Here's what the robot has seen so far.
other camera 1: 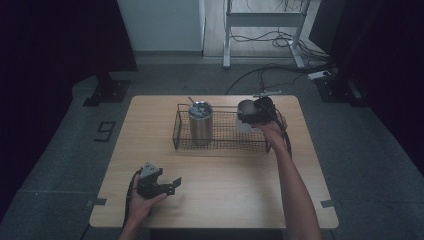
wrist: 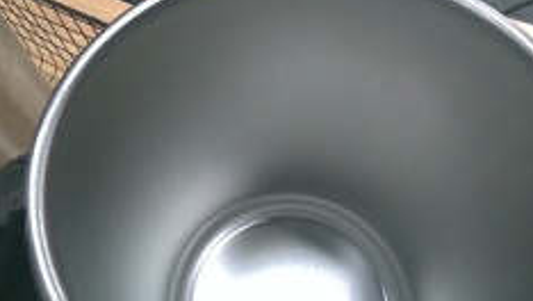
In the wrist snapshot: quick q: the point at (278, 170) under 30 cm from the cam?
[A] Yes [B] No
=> A
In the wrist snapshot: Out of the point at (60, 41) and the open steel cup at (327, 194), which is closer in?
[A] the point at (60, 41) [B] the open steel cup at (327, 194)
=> B
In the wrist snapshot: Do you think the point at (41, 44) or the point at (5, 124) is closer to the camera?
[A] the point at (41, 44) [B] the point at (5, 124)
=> B
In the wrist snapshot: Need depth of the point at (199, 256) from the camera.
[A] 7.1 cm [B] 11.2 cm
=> B
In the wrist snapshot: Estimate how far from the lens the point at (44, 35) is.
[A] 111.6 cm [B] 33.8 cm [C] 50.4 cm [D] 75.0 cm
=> B
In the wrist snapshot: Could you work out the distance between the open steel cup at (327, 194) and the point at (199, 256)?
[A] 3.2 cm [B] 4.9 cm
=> A
